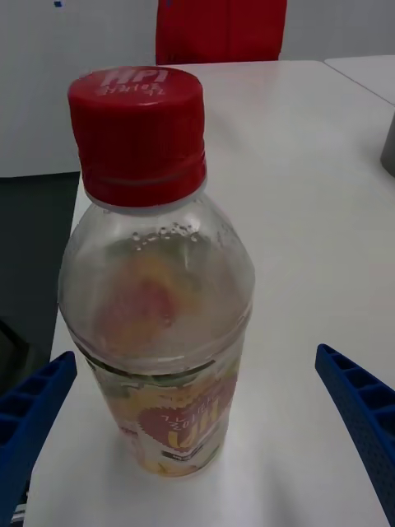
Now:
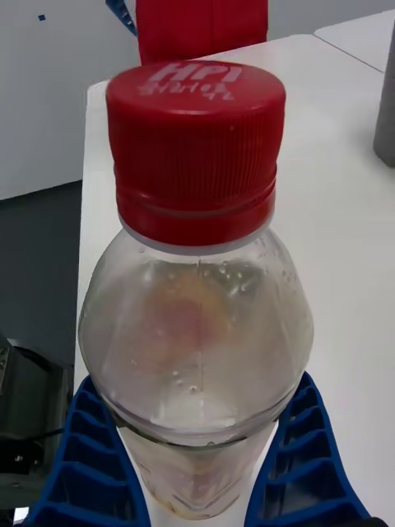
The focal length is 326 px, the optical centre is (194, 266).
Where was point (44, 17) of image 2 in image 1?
[60, 4]
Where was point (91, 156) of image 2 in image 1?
hidden
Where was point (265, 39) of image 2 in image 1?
[277, 58]
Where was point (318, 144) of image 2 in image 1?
[327, 151]
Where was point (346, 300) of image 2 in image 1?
[354, 290]
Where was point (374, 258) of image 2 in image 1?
[382, 256]
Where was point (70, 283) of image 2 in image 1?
[42, 273]
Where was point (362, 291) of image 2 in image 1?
[371, 283]
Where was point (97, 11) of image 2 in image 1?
[115, 9]
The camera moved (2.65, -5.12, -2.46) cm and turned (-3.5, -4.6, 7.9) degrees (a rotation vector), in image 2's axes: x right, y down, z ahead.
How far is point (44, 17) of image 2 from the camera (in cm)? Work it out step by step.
In image 1: (60, 4)
Lens distortion: too large to triangulate
Depth by eye ≈ 131.1 cm
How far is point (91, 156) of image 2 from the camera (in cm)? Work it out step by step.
In image 1: hidden, so can't triangulate
Depth by eye ≈ 55.8 cm
